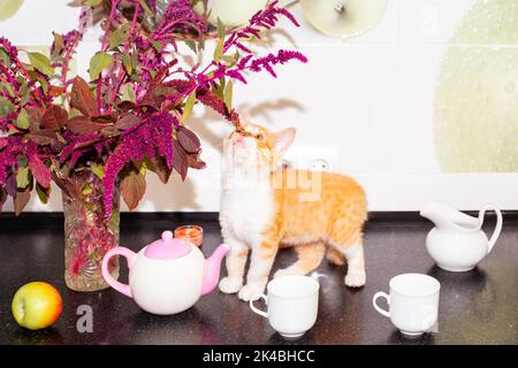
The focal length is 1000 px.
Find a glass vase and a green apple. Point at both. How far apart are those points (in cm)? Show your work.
Glass vase: pixel (89, 235), depth ≈ 152.2 cm
Green apple: pixel (37, 305), depth ≈ 140.4 cm
Offset across the image ≈ 10.7 cm
Depth offset = 152.2 - 140.4 = 11.8 cm
Distance = √(offset across the image² + depth offset²) = √(10.7² + 11.8²) = 15.9 cm
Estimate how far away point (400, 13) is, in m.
1.779
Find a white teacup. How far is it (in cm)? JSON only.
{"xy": [290, 305], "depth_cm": 138.0}
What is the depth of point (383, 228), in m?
1.857
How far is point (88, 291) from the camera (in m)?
1.549
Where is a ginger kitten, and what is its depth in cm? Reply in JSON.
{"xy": [286, 214], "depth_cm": 156.1}
